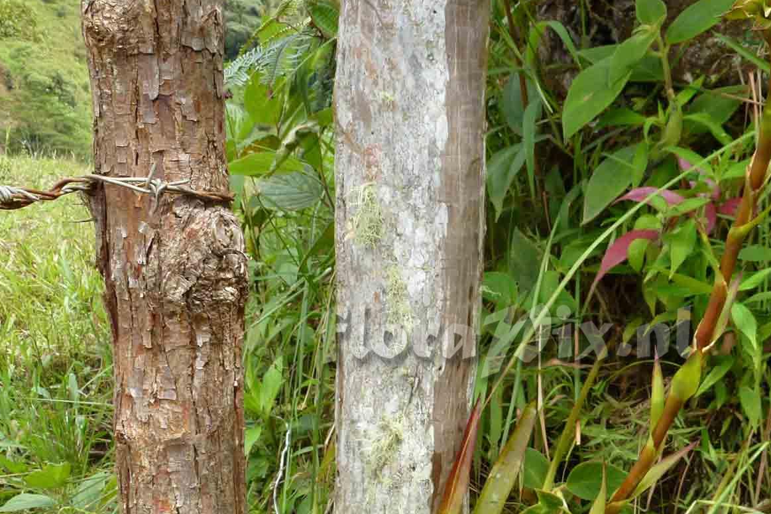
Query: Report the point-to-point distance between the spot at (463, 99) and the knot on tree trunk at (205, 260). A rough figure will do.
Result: Looks like 0.25 m.
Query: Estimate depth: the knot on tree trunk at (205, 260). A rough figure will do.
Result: 0.70 m from the camera.
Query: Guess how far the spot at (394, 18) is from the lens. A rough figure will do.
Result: Looks like 0.73 m.
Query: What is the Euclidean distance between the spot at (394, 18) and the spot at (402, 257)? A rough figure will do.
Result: About 0.20 m apart.
